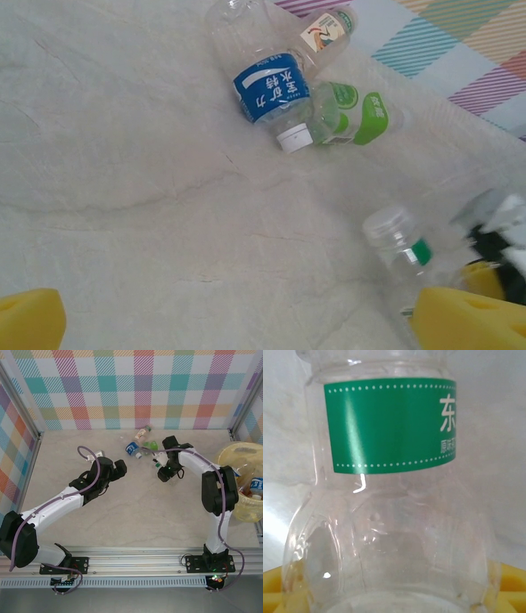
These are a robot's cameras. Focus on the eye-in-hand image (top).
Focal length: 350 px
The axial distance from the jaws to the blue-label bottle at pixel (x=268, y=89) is 25.5 cm.
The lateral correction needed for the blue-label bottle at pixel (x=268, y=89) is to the right.
